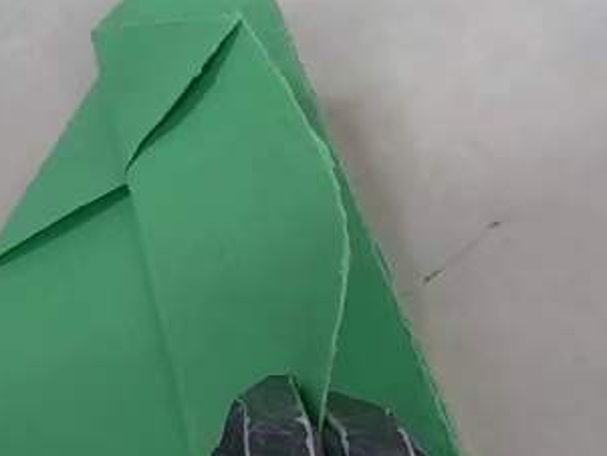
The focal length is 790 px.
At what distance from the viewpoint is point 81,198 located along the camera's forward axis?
0.144 metres

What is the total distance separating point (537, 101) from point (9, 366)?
0.094 metres

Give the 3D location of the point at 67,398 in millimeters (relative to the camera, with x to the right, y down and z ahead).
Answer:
(-37, 27, 121)

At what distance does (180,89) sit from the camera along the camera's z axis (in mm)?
146

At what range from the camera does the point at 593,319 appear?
3.84 inches

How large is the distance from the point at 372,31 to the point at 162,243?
0.168ft

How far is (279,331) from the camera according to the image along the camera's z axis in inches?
4.29

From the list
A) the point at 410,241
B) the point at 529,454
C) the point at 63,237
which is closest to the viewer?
the point at 529,454

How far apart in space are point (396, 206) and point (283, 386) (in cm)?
3.3

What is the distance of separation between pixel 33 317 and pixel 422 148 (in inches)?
2.79

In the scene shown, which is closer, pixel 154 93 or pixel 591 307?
pixel 591 307

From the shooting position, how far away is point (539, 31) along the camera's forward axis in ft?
0.411

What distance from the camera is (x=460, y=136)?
12.1cm

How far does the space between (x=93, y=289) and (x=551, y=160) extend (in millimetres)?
74

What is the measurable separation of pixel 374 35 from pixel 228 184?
3.7 cm

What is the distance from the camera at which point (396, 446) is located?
0.084 metres

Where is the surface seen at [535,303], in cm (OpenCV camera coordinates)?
(2.9, 1.0, 10.2)

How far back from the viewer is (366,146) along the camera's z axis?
0.127m

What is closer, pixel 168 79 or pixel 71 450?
pixel 71 450

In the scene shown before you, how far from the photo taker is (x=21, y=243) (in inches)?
5.73

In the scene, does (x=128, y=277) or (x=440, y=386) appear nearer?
(x=440, y=386)

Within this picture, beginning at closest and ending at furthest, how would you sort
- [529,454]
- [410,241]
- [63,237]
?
[529,454]
[410,241]
[63,237]

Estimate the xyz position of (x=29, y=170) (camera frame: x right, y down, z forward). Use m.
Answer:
(-0.055, -0.011, 0.159)
